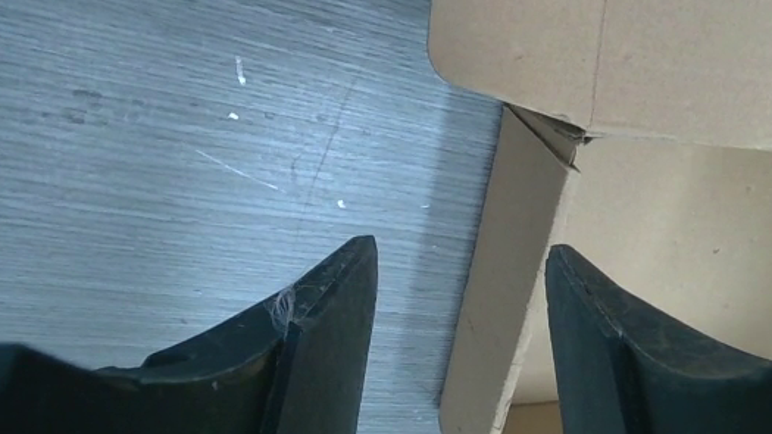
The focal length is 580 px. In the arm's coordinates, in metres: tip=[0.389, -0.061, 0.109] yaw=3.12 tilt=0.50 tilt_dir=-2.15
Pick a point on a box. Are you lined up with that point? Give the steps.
Box: at (733, 239)
Spot straight below the gripper: (391, 118)
Offset right in the image ~ 0.183 m
Offset up in the image ~ -0.085 m
Image right, in the arm's axes = (cos(yaw), sin(yaw)) = (cos(3.12), sin(3.12)) = (-1.000, 0.022)
Image up, in the arm's axes = (-sin(yaw), cos(yaw)) = (-0.022, -1.000)
Move = offset right * image right + offset up * image up = 0.183 * (-1.000, 0.022) + (-0.085) * (-0.022, -1.000) = (-0.181, 0.089) m
Goal = tip + move = (0.389, -0.061) + (-0.181, 0.089) = (0.208, 0.028) m
Distance to move = sqrt((-0.181)**2 + 0.089**2) = 0.202 m
Lined up (within 0.02 m)? 0.202 >= 0.02, so no
